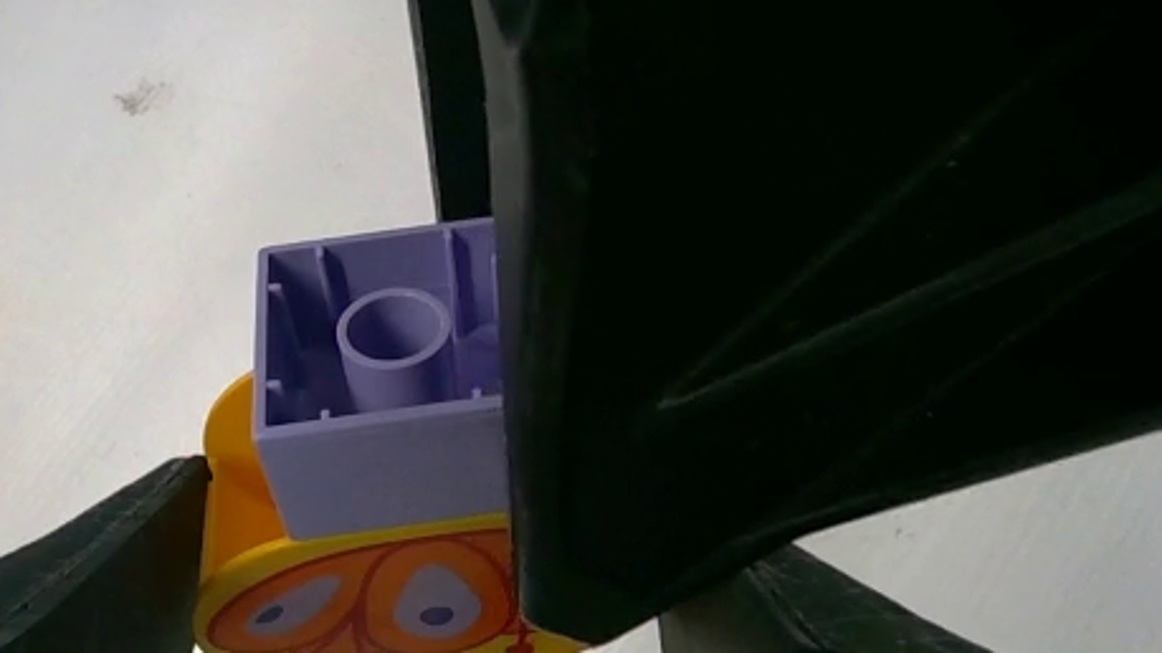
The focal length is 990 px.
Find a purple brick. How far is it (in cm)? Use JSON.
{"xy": [378, 416], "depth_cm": 10.1}
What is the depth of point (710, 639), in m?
0.108
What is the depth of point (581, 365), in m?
0.069
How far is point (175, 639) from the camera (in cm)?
12.8
